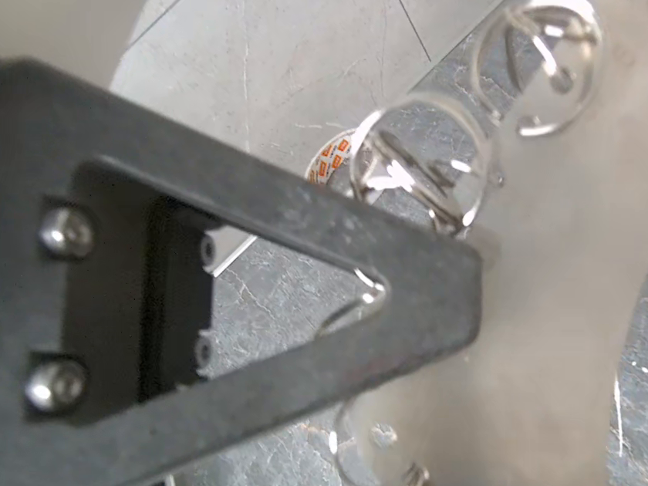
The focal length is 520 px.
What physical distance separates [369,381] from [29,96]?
0.06 meters

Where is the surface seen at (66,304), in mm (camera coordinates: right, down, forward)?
(-37, 9, 86)

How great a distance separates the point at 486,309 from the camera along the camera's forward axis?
0.09 meters

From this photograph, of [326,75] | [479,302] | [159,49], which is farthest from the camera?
[326,75]

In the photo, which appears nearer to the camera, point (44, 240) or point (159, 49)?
point (44, 240)

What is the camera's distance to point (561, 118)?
8.7 centimetres

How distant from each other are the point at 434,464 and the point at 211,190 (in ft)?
0.18

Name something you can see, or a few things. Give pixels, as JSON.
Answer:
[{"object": "keyring", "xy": [602, 224]}]

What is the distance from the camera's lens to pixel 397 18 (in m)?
0.62

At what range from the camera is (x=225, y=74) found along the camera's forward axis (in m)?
0.59

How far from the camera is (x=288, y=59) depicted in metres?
0.60

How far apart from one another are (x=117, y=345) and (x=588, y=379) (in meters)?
0.08

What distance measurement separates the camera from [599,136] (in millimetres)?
85

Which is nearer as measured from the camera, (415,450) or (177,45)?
(415,450)

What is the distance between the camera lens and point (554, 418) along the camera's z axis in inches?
3.22

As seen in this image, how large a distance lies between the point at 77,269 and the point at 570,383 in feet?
0.27

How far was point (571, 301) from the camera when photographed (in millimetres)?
83

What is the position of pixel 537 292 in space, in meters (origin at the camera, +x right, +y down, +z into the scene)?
(0.037, 0.008, 0.084)
